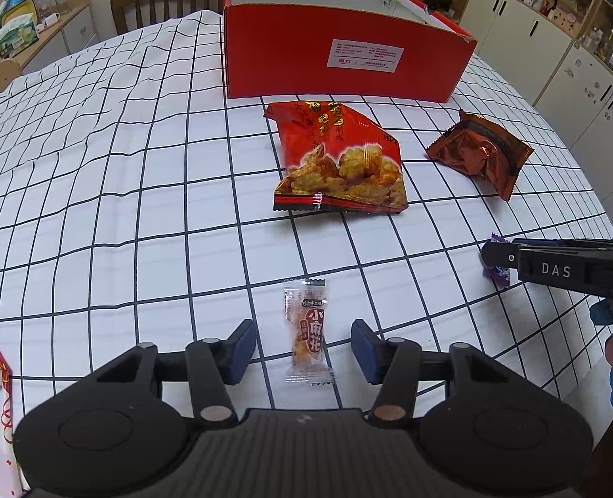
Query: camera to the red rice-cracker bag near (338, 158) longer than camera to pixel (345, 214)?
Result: no
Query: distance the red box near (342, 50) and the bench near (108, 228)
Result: Somewhere around 26 centimeters.
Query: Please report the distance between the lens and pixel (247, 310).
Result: About 18 centimeters from the camera.
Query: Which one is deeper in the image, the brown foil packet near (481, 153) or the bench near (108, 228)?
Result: Farther: the brown foil packet
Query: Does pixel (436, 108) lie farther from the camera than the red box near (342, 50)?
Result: yes
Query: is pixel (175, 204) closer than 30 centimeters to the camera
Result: yes
